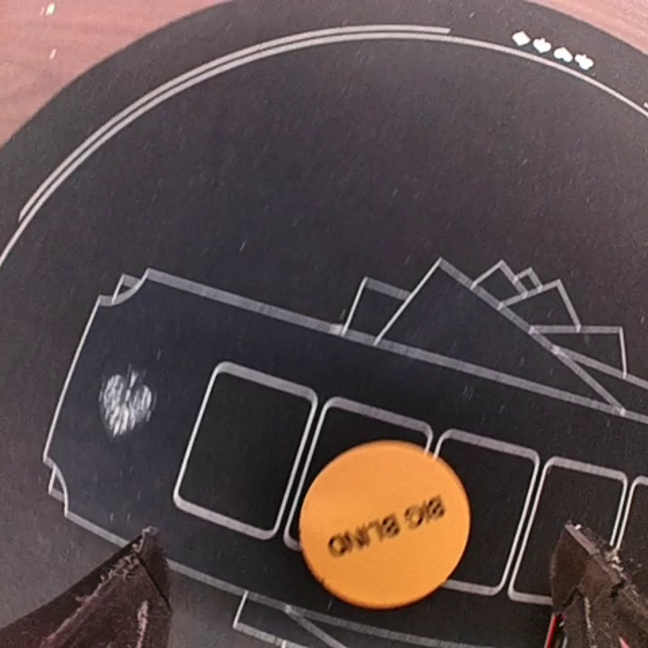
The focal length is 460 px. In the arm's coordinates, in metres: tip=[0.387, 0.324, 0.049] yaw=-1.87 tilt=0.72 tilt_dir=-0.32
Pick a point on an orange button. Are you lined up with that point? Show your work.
Orange button: at (385, 513)
Going straight down, the gripper lands at: (363, 543)
Error right in the picture: about 0.006 m
Error up in the picture: about 0.008 m
Picture right, in the arm's axes = (cos(yaw), sin(yaw)) = (cos(-1.87), sin(-1.87)) = (-0.295, -0.956)
Picture up, in the arm's axes = (-sin(yaw), cos(yaw)) = (0.956, -0.295)
Move = error right * picture right + error up * picture up = 0.006 * (-0.295, -0.956) + 0.008 * (0.956, -0.295) = (0.006, -0.008) m
Target = tip + move = (0.387, 0.324) + (0.006, -0.008) = (0.393, 0.316) m
Distance to move = sqrt(0.006^2 + (-0.008)^2) = 0.010 m
Lined up (within 0.02 m)? 0.010 < 0.02, so yes
